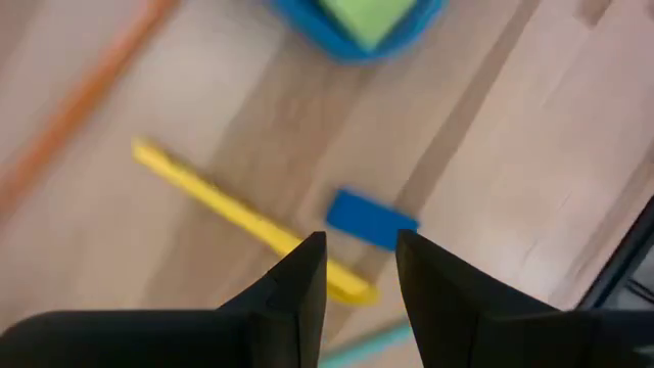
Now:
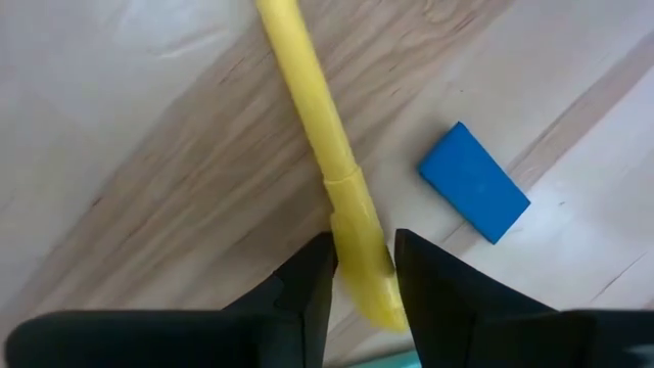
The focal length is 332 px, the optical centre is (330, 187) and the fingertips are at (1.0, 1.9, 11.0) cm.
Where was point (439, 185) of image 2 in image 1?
[342, 227]
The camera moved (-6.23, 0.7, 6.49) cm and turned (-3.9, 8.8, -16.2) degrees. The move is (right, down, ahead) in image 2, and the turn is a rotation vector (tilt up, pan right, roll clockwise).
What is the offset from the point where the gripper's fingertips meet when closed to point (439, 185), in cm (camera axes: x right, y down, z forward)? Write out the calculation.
Match in image 1: (342, 227)
Lens distortion: small
Without the rotation = (342, 227) rotated by (3.9, -8.8, 16.2) degrees = (283, 199)
Parallax in x = 283 - 439 = -156 px
Pixels from centre = 283 - 330 = -47 px
Depth = (focal length * move right - pixels from centre * move ahead) / parallax = (332 * (-6.23) - (-47) * 6.49) / (-156) = (-2068.36 - (-305.03)) / (-156) = -1763.33 / (-156) = 11.3 cm
Right of the camera = (x - centre x) * depth / focal length = (439 - 330) * 11.3 / 332 = 3.7 cm
Down from the camera = (y - centre y) * depth / focal length = (185 - 187) * 11.3 / 332 = -0.1 cm
From the fingertips = (right, down, depth) - fingertips = (3.7, -0.1, 11.3) - (1.0, 1.9, 11.0) = (2.7, -2.0, 0.3) cm
If I closed now, would that point be between the fingertips? maybe
